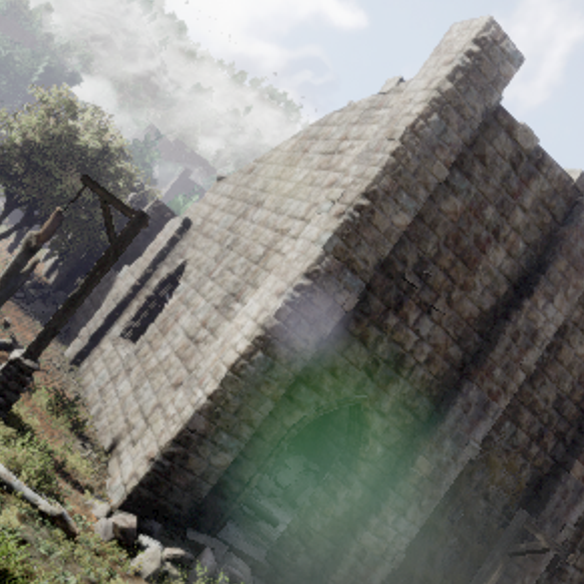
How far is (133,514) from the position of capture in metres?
12.4

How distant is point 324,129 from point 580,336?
8530 mm

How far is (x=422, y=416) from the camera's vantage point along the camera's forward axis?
14947 millimetres

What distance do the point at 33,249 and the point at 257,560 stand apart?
8804 mm

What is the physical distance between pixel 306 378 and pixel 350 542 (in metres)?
3.97

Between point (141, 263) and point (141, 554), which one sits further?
point (141, 263)

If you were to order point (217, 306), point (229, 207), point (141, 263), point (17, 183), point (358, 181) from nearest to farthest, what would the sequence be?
point (358, 181) < point (217, 306) < point (229, 207) < point (141, 263) < point (17, 183)

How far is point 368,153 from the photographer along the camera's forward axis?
44.4ft

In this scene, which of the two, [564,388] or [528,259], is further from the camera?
[564,388]

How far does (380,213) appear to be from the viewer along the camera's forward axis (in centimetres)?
1292

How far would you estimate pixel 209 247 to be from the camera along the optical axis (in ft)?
61.1

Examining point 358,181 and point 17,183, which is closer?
point 358,181

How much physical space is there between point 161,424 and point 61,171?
47.0 ft

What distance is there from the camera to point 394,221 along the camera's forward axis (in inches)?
516

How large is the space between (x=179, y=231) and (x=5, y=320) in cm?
584

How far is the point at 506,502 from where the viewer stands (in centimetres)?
1656

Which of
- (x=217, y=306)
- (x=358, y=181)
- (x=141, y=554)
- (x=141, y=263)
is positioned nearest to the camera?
(x=141, y=554)

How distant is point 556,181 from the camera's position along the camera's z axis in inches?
588

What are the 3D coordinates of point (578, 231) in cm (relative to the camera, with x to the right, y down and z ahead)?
(675, -147, 1497)

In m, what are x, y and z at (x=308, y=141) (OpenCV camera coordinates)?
(0.47, -4.28, 17.69)

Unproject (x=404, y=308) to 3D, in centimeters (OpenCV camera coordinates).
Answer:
(248, 29, 1411)

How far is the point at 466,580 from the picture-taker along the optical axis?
54.2 feet

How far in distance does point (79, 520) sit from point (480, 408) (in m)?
8.92
